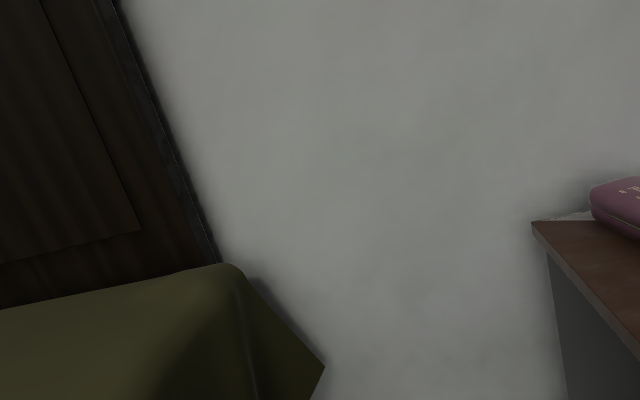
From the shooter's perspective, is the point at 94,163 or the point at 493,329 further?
the point at 493,329

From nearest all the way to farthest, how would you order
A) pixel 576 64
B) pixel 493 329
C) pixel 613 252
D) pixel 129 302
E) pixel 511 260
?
pixel 613 252
pixel 576 64
pixel 129 302
pixel 511 260
pixel 493 329

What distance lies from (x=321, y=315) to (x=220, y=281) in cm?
19.5

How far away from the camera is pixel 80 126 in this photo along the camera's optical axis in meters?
0.481

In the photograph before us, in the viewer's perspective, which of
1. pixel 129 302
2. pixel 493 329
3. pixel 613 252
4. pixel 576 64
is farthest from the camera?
pixel 493 329

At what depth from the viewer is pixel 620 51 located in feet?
1.324

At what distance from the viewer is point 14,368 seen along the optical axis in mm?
389

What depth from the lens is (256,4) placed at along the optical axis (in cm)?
45.2

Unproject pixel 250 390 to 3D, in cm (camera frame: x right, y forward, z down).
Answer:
(-7.6, 42.4, 21.0)

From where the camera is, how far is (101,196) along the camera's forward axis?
0.508 metres

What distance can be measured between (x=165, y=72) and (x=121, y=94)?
6.5cm

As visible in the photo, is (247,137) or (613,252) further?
(247,137)

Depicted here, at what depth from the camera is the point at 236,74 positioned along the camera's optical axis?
482mm

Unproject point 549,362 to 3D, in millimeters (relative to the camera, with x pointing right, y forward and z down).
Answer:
(317, 533, 225)

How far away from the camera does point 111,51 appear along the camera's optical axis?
0.447m

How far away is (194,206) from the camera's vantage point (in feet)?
1.734

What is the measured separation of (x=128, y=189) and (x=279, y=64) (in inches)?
9.97

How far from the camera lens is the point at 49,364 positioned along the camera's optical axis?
1.229ft

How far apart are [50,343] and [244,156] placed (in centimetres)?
30.4

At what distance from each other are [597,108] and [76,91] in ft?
1.977

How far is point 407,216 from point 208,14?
1.152ft

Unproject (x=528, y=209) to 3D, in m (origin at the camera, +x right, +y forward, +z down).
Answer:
(0.255, 0.472, 0.012)

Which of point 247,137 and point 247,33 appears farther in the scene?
point 247,137
